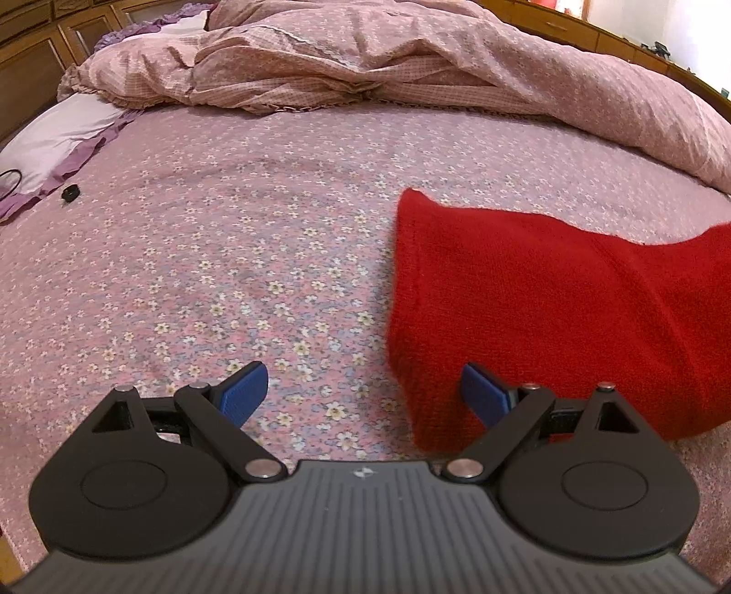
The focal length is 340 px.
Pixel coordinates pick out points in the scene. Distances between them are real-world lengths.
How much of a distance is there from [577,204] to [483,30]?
1.132ft

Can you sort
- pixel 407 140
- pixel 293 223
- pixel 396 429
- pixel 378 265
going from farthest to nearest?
pixel 407 140
pixel 293 223
pixel 378 265
pixel 396 429

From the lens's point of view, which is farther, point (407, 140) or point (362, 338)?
point (407, 140)

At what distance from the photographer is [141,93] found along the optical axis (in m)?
0.524

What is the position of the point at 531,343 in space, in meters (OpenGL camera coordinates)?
(0.089, -0.030, -0.167)

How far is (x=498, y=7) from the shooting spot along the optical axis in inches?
57.32

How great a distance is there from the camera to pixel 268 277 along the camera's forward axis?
10.10 inches

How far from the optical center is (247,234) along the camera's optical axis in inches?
11.51

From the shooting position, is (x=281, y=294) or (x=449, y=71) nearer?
(x=281, y=294)

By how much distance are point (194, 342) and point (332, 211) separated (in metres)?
0.172

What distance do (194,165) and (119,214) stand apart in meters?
0.117

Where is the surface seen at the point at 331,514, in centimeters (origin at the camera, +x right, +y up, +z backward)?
(-0.6, -3.8, -4.8)

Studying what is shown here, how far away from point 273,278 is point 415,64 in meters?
0.419

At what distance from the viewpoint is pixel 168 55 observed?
1.634 feet

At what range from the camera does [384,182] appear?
0.351m

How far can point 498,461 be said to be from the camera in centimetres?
6.0

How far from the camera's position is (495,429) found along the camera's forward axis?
7.2 cm

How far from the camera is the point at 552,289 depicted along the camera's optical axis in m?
0.190

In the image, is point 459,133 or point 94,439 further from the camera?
point 459,133

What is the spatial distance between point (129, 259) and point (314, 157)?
0.238 meters

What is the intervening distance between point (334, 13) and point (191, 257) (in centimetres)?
53.3

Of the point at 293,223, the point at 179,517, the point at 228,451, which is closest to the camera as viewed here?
the point at 179,517

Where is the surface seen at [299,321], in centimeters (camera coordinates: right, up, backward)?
(-4.5, -2.3, -23.1)
